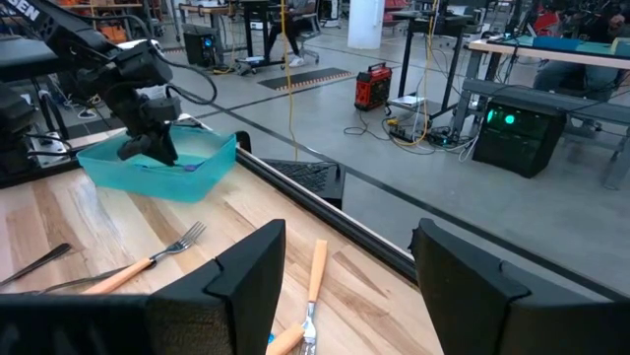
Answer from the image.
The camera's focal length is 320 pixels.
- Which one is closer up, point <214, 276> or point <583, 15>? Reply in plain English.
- That would be point <214, 276>.
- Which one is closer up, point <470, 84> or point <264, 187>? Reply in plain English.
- That would be point <264, 187>.
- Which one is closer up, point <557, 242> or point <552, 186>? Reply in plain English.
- That would be point <557, 242>.
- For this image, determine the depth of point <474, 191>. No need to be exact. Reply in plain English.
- The camera is 2.2 m from point <474, 191>.
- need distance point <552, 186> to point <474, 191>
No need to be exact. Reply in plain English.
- The distance is about 0.6 m.
